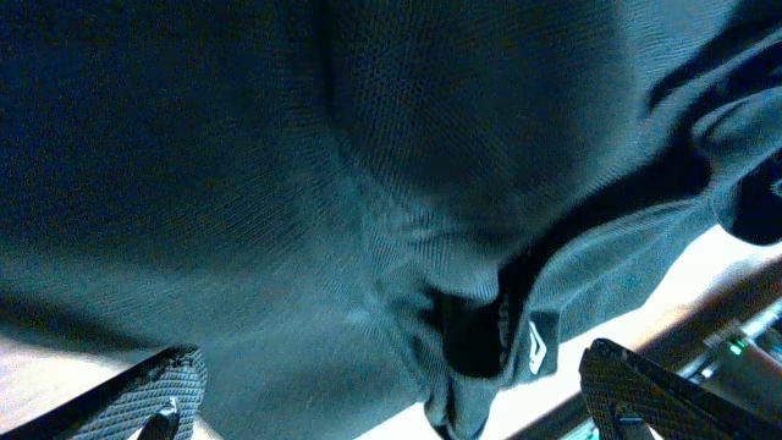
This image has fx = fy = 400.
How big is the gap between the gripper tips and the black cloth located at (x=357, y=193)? ~0.042 m.
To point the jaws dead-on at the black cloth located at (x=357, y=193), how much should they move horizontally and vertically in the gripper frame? Left by 0.009 m, then up by 0.033 m.
